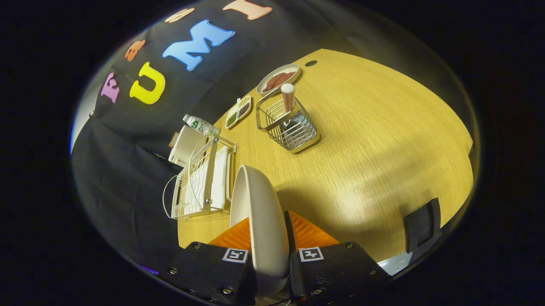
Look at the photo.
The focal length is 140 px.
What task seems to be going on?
The gripper seems to be moving a dish to or from a wire rack on the table.

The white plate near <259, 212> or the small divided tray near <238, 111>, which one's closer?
the white plate

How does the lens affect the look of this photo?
It is a wide fisheye view, with curved distortion and black around the edges.

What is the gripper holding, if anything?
A pale plate or shallow dish

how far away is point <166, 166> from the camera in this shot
86.0 cm

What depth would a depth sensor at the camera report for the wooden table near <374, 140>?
19.0 cm

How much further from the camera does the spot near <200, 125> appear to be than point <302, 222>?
43.6 cm

